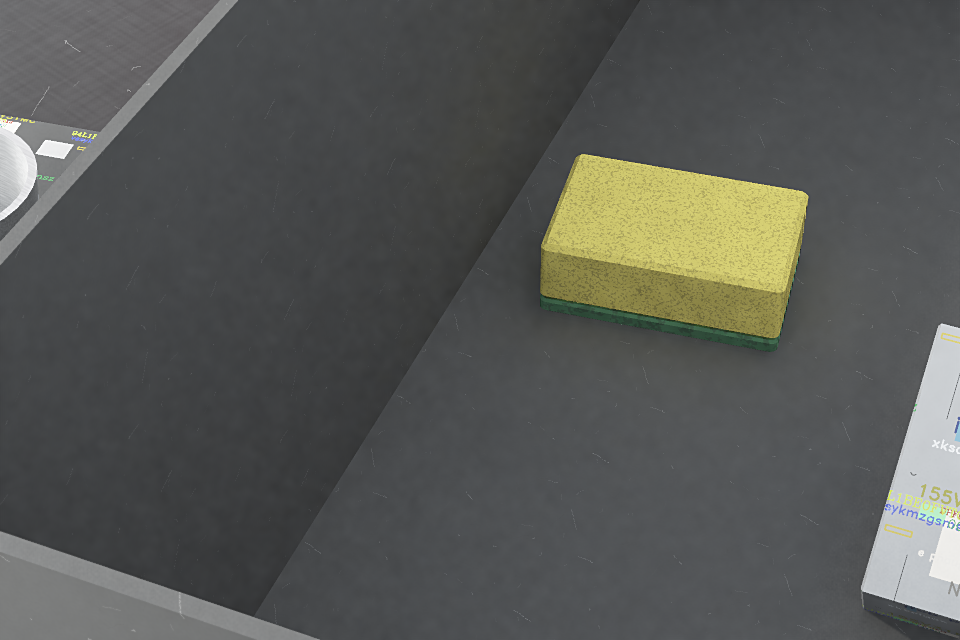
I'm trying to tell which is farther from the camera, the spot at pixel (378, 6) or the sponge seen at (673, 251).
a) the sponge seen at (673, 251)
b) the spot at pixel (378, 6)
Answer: a
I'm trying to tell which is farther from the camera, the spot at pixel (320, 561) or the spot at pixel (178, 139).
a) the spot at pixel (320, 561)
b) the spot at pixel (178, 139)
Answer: a
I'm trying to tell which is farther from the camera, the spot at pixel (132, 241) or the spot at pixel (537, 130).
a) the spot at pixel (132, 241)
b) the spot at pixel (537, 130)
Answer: b
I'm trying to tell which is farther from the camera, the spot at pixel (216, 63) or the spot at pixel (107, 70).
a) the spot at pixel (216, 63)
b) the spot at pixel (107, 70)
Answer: b
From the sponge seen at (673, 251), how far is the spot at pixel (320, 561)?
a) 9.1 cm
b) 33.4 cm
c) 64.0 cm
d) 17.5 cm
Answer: d
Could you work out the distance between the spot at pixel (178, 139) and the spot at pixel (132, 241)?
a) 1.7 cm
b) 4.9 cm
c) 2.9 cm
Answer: c
